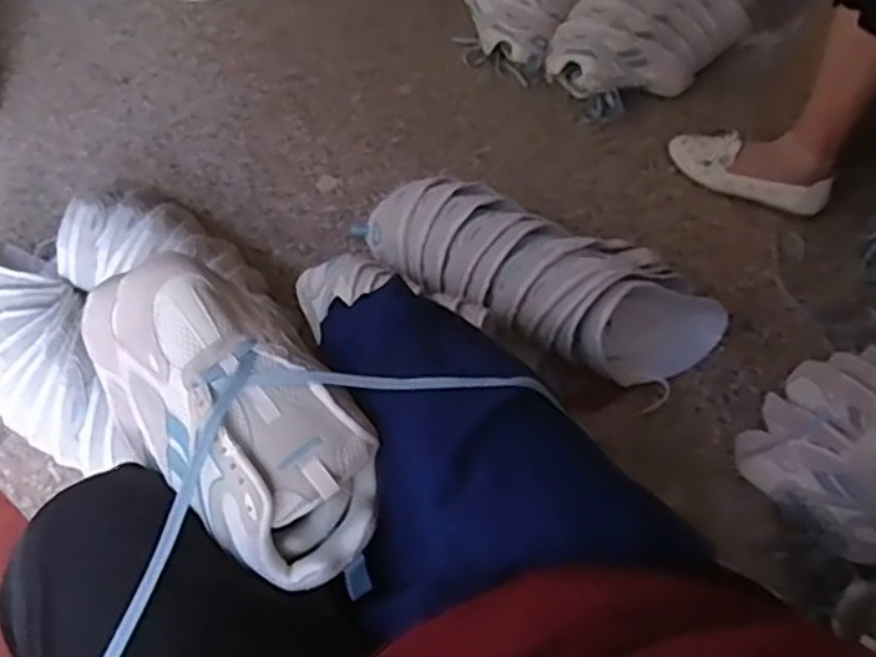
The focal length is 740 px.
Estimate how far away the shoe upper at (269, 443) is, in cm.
47.7
